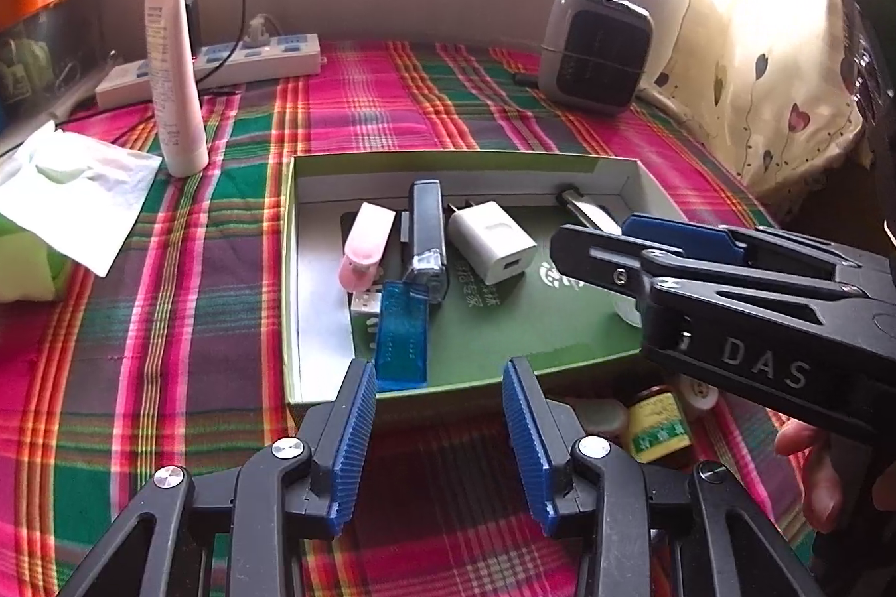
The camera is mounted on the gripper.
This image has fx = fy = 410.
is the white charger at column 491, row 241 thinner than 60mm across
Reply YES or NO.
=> YES
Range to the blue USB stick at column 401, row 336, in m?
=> 0.171
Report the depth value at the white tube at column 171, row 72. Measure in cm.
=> 19.0
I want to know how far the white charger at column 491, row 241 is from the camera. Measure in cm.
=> 21.0
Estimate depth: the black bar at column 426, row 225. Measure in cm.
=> 20.2
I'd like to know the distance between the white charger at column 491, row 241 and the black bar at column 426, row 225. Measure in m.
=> 0.035
